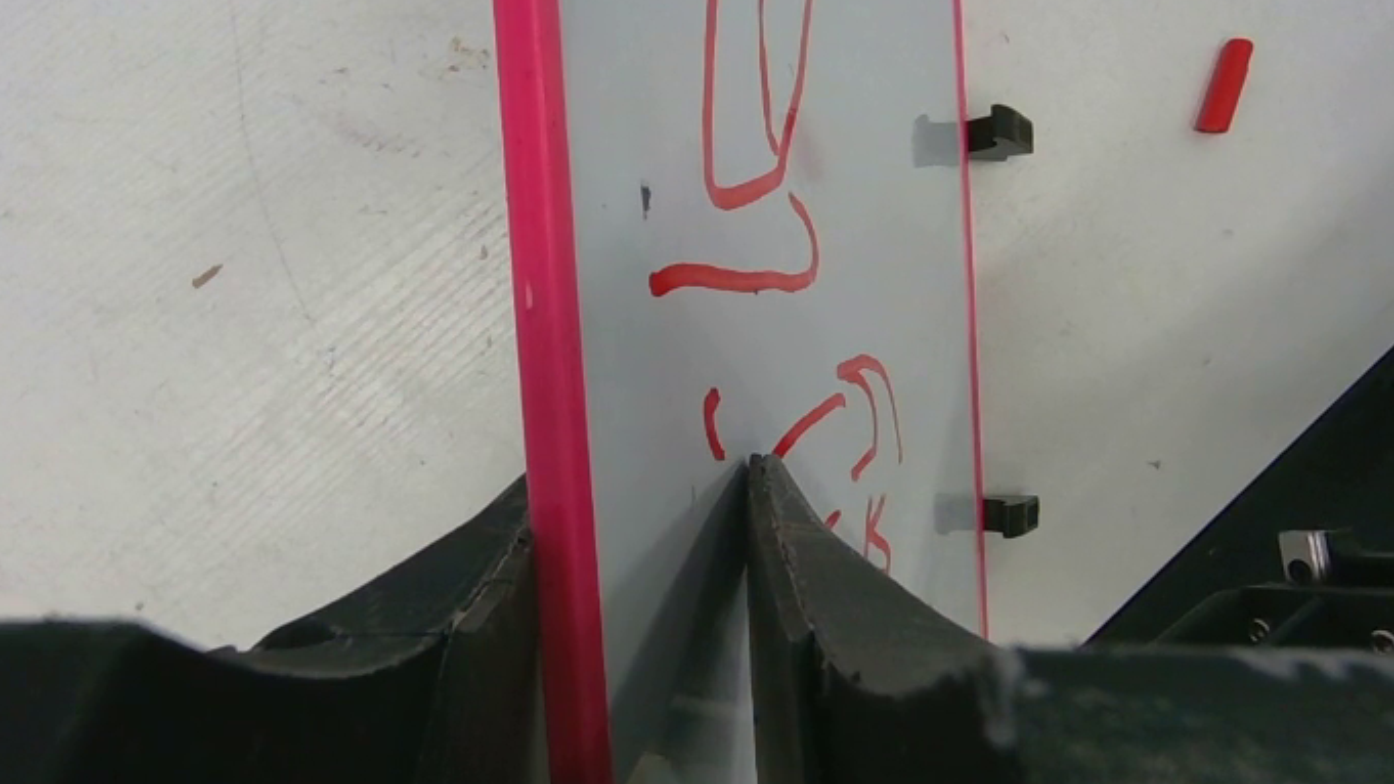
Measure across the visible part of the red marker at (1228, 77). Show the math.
Actual size ≈ 4.1 cm
Edge pixels: (1210, 131), (1242, 40)
Size in the image = √((1242 − 1210)² + (131 − 40)²) = 96 px
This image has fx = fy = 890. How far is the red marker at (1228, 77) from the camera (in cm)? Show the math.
Depth = focal length × actual size / size in the image = 890 × 4.1 / 96 = 38.0 cm
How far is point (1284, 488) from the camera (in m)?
0.396
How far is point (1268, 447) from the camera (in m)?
0.395
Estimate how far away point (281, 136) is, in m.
0.327
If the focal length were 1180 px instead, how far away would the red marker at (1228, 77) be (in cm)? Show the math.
Depth = focal length × actual size / size in the image = 1180 × 4.1 / 96 = 50.4 cm
